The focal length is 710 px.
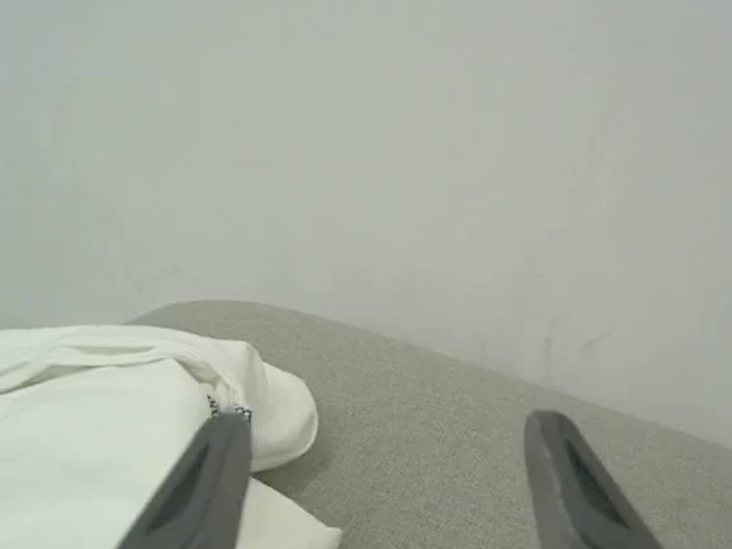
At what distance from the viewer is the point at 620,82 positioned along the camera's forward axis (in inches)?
21.49

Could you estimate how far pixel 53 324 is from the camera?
0.869 metres

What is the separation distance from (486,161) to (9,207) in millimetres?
554

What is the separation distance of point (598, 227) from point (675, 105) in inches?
4.34

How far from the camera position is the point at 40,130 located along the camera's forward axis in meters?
0.783

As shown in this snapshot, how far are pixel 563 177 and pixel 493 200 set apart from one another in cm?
6.2

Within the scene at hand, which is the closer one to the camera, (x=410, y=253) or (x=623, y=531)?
(x=623, y=531)

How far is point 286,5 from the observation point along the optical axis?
63.2 centimetres

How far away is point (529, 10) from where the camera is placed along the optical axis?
21.92 inches

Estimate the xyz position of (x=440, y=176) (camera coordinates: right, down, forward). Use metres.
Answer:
(0.065, -0.084, 0.625)

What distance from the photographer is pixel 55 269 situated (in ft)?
2.759

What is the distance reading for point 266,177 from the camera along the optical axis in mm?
695

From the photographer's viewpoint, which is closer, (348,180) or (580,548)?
(580,548)

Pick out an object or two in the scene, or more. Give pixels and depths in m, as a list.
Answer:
- garment [43,480]: 0.243 m

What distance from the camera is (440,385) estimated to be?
1.485 ft

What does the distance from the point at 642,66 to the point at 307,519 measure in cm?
42.8

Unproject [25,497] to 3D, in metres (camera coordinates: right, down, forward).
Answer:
(-0.114, 0.075, 0.240)

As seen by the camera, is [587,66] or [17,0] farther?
[17,0]
